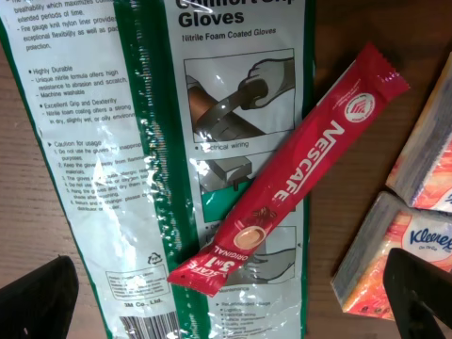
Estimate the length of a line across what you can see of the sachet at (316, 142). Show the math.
Actual size ≈ 15.6 cm
Edge pixels: (182, 285), (390, 64)
Apparent size = √((390 - 182)² + (285 - 64)²) = 303 px
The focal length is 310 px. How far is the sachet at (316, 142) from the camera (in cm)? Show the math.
Depth = focal length × actual size / apparent size = 310 × 15.6 / 303 = 16.0 cm
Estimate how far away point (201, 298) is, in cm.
18.7
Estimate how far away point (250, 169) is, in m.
0.15
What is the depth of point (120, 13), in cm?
12.1
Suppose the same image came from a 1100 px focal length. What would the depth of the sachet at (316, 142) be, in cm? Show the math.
Depth = focal length × actual size / apparent size = 1100 × 15.6 / 303 = 56.6 cm
